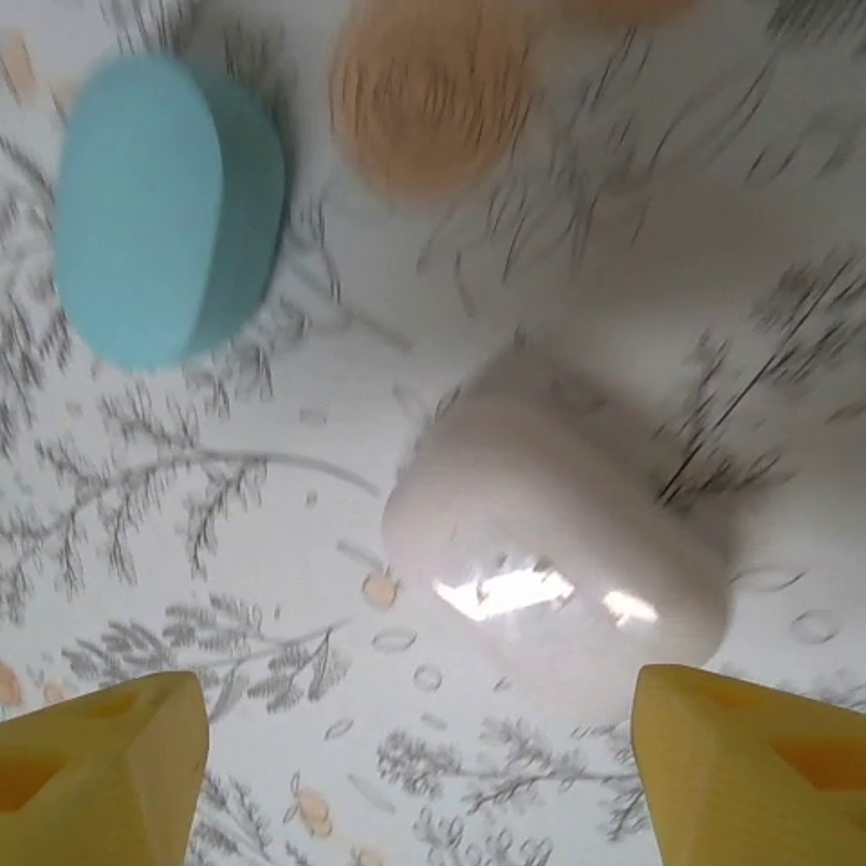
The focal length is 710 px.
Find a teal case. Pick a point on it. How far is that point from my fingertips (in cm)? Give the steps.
Where the fingertips would meet: at (420, 700), depth ≈ 9.3 cm
Teal case: at (166, 208), depth ≈ 12.5 cm
Ahead = object depth − fingertip depth = 12.5 − 9.3 = 3.2 cm
Right of the fingertips ≈ -4.5 cm
Down from the fingertips ≈ -7.6 cm
Distance = √(ahead² + right² + down²) = √(3.2² + (-4.5)² + (-7.6)²) = 9.4 cm
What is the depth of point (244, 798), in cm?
19.9
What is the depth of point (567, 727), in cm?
14.6
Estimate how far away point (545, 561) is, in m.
0.12
